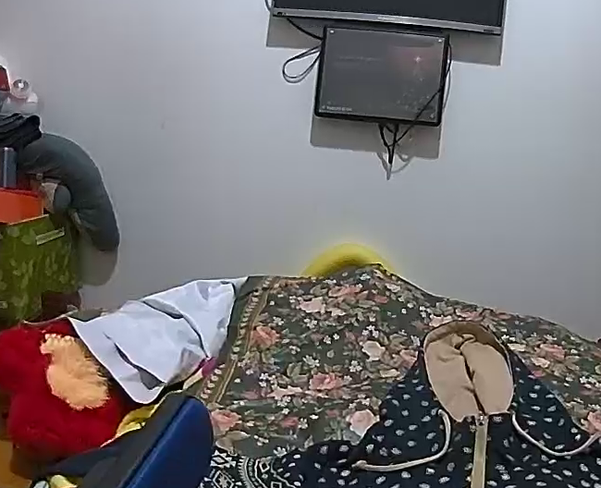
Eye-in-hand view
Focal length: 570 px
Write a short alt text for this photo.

A bed with a floral cover, a patterned hooded garment and a red fluffy item, below a screen mounted on a pale wall.

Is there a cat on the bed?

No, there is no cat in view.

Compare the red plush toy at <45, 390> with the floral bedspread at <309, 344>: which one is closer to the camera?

the red plush toy

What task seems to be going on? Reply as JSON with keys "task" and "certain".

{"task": "possibly tidying or folding clothes on a bed", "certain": false}

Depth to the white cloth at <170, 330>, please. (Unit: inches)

~39.0 inches

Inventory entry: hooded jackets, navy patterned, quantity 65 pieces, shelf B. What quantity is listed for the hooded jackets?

The listed quantity is 65 pieces.

